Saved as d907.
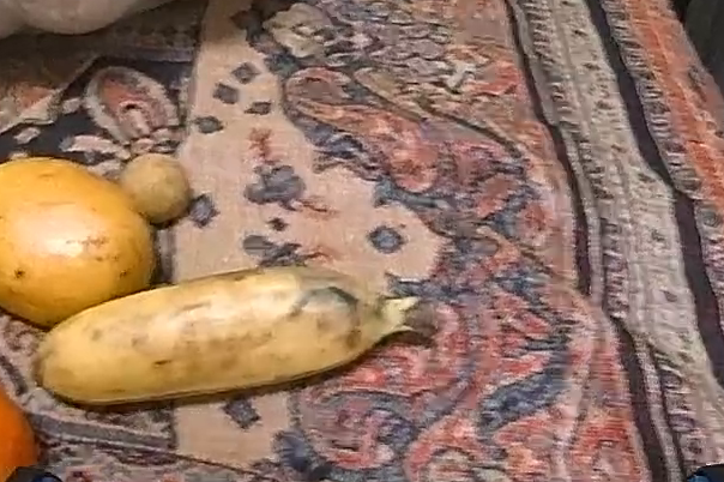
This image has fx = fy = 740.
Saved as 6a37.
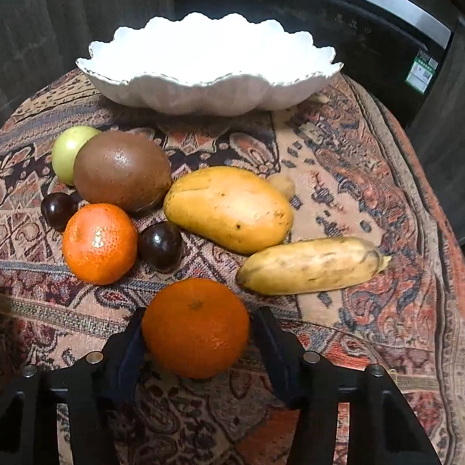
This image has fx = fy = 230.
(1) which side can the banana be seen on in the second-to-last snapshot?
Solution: left
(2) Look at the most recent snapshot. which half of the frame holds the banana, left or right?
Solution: right
